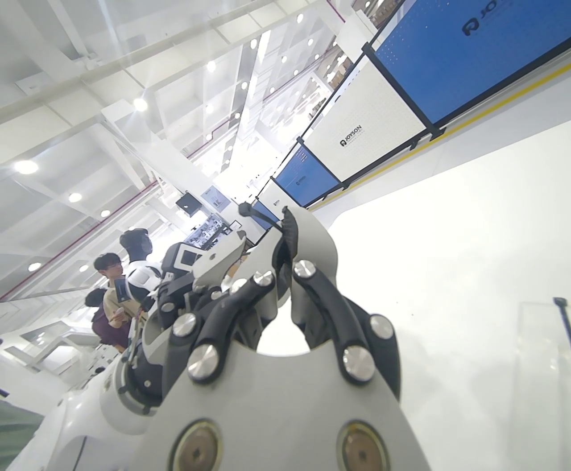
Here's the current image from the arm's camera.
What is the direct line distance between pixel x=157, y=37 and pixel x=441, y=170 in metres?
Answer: 6.43 m
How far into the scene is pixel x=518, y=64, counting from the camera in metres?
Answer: 1.47 m
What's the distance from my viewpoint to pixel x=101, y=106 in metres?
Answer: 4.10 m
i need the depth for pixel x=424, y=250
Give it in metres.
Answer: 0.30 m
